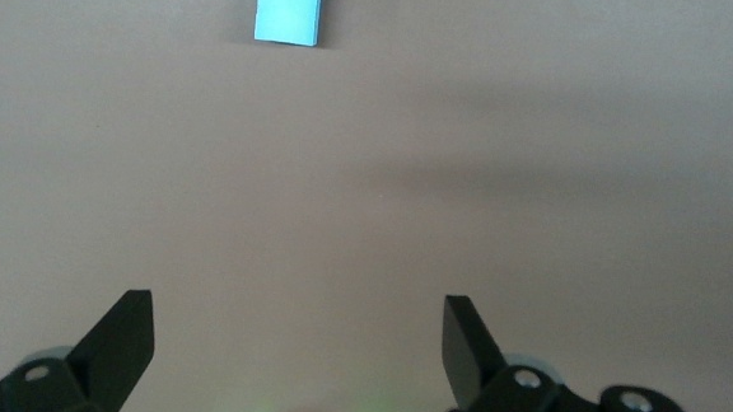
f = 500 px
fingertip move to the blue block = 3.3 centimetres to the left, 15.5 centimetres up and 35.3 centimetres forward.
